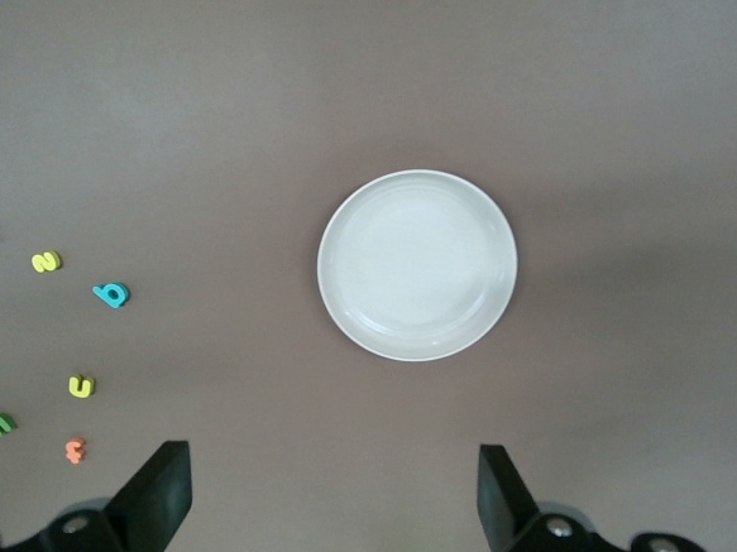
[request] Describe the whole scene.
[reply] A round white plate sits on a plain grayish-brown surface. Several small colorful pieces, some shaped like letters, are scattered on the left side in yellow, blue, green and orange. Two dark gripper fingers reach in from the bottom edge.
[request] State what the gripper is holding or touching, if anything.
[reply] Nothing
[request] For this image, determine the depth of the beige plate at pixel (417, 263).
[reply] roughly 506 millimeters
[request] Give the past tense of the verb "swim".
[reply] Swam
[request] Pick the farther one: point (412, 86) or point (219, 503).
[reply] point (219, 503)
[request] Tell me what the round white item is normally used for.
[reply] It is normally used for serving or eating food.
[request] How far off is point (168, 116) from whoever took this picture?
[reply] roughly 474 millimeters
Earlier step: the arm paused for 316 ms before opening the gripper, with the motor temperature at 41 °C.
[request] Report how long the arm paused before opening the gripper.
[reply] 316 ms
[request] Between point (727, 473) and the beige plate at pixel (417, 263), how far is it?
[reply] roughly 449 millimeters
